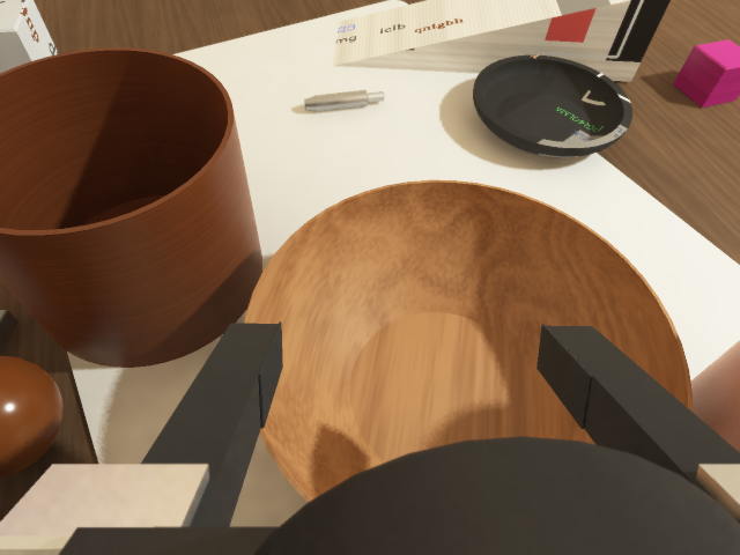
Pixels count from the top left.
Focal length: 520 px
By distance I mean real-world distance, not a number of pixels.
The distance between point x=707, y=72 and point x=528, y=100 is 0.109m.
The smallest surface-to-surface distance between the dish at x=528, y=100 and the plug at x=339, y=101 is 0.052m.
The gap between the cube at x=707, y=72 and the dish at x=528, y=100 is 0.062m.
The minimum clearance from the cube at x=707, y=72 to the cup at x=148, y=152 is 0.286m.
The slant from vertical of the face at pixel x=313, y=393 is 46°.
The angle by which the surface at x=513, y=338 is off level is 39°.
